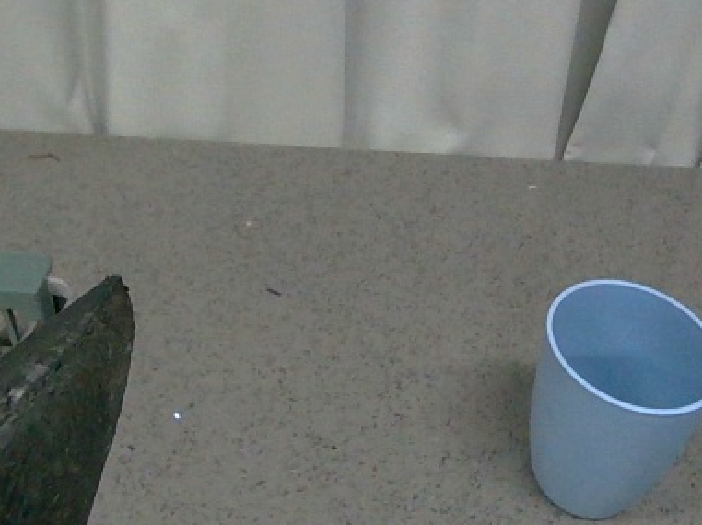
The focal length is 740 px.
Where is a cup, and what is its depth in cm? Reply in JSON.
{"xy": [631, 371], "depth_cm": 37.8}
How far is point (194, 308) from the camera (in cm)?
47.5
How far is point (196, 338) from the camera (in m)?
0.454
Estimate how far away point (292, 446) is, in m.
0.394
